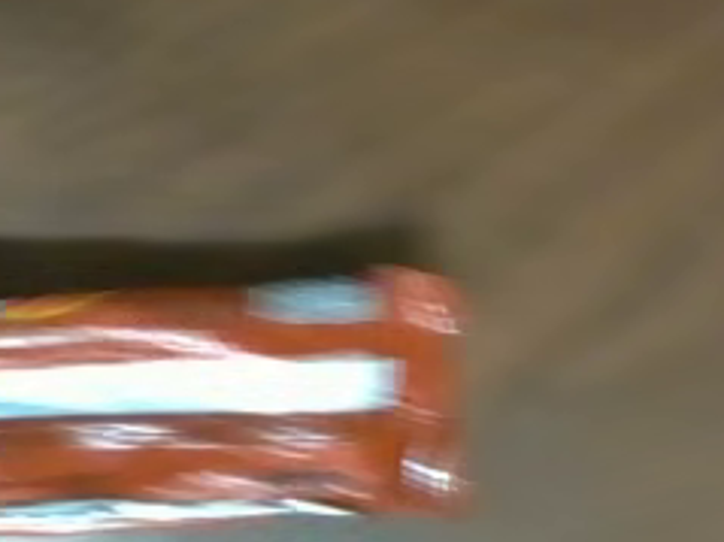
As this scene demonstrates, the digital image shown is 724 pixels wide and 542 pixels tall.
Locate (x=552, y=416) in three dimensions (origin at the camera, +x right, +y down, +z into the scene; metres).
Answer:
(0.038, 0.030, 0.212)

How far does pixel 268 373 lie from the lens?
183 mm

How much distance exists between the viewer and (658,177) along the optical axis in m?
0.209

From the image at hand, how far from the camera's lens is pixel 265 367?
182 millimetres

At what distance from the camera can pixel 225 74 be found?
187 mm

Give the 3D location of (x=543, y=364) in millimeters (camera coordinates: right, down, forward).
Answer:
(36, 19, 210)

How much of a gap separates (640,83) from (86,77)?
0.352 ft

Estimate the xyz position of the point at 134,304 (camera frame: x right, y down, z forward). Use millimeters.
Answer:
(-43, 6, 181)

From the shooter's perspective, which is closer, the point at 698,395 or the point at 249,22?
the point at 249,22

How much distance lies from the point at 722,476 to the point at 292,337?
0.101 meters

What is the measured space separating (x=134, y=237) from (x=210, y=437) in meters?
0.042

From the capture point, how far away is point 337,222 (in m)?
0.197

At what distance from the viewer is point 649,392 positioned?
0.706 feet

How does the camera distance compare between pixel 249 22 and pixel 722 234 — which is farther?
pixel 722 234

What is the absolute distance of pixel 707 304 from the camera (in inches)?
8.46

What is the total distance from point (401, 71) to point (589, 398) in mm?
78

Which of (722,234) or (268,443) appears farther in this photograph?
(722,234)

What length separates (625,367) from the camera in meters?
0.213

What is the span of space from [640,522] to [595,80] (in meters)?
0.093

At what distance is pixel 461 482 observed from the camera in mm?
210

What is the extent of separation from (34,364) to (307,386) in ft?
0.167
